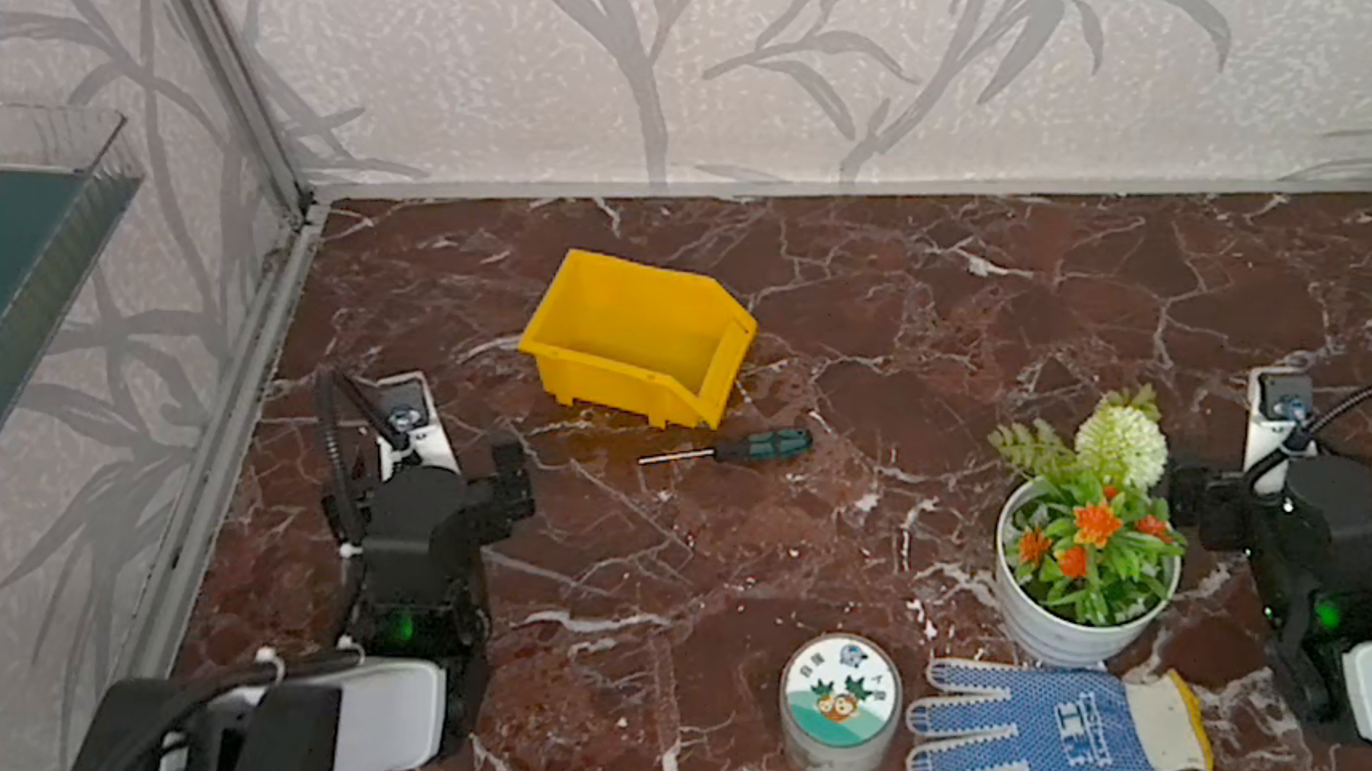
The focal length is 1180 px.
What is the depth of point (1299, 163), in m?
1.27
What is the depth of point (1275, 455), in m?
0.80
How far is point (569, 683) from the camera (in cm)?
90.7
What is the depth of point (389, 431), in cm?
76.5
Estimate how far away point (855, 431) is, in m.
1.05
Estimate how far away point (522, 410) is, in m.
1.07
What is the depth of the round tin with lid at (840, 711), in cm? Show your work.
Physical size ≈ 8.4 cm
Edge pixels: (778, 711), (902, 711)
Apparent size = 902 - 778 = 124 px
Distance = focal length * physical size / apparent size = 1180 * 8.4 / 124 = 79.9 cm
